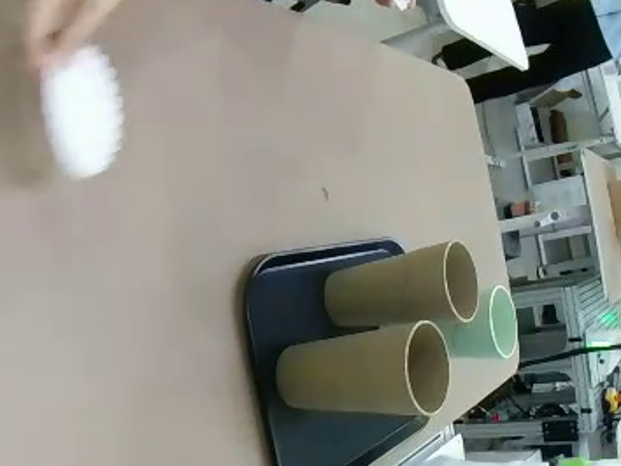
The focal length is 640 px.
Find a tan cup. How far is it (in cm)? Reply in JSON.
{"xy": [386, 370], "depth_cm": 54.4}
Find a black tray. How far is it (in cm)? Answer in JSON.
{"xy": [320, 449], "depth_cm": 68.0}
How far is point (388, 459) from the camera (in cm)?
78.6
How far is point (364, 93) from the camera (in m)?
0.857
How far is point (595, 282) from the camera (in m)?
2.609
